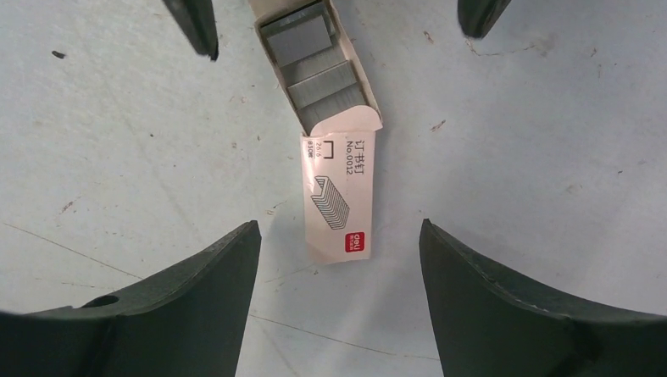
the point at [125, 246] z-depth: 6.5 inches
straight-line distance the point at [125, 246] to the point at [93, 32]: 3.5 inches
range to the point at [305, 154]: 5.6 inches
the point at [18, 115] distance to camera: 5.8 inches
